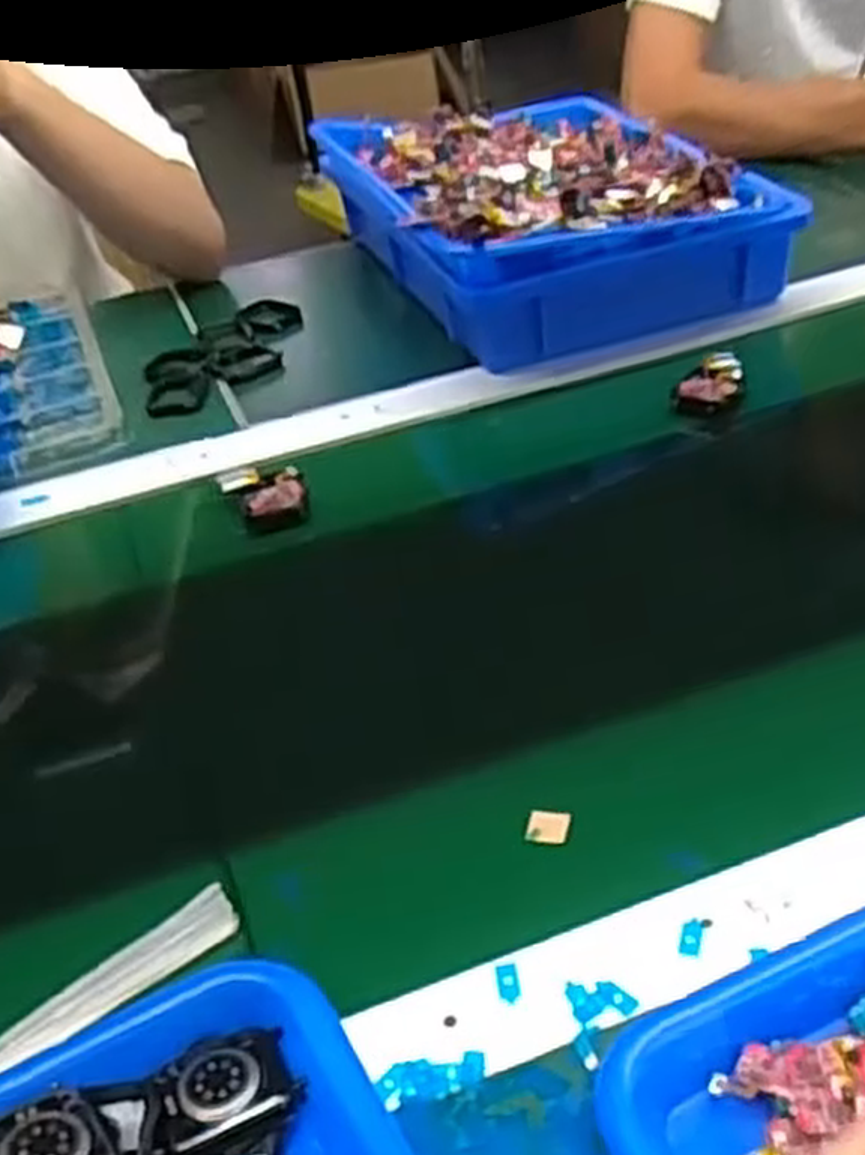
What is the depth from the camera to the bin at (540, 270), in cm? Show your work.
Edges: (359, 245), (812, 204)
Real size across the line of sight ≈ 32.7 cm
Size in pixels = √((812 - 359)² + (245 - 204)²) = 455 px
Focal length ≈ 1180 px
Distance = focal length × real size / size in pixels = 1180 × 32.7 / 455 = 84.8 cm
